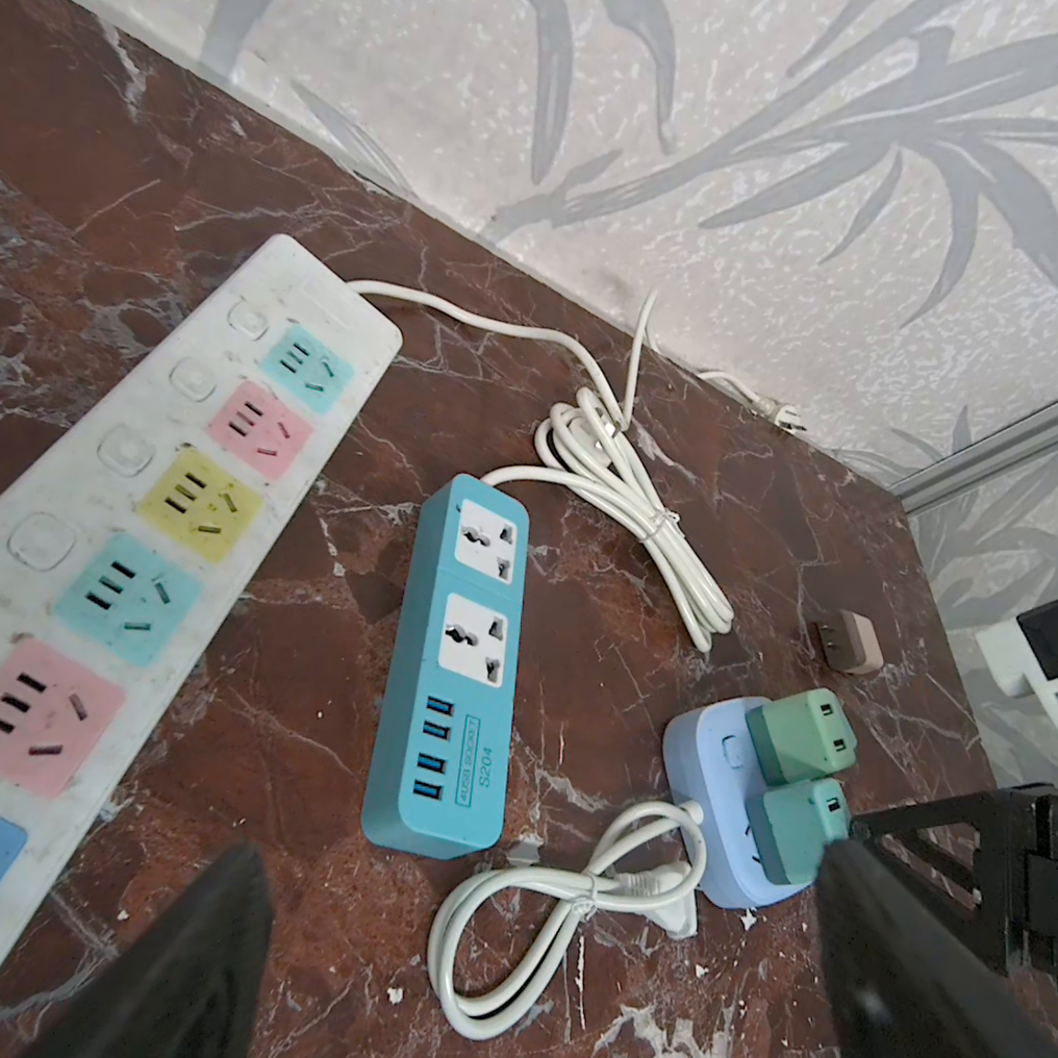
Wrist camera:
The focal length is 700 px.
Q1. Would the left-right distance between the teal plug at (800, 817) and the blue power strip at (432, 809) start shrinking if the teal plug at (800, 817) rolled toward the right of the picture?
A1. No.

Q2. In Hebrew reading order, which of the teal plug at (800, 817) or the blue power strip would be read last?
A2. The blue power strip.

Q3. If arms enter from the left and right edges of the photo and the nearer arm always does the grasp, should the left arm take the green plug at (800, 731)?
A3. No.

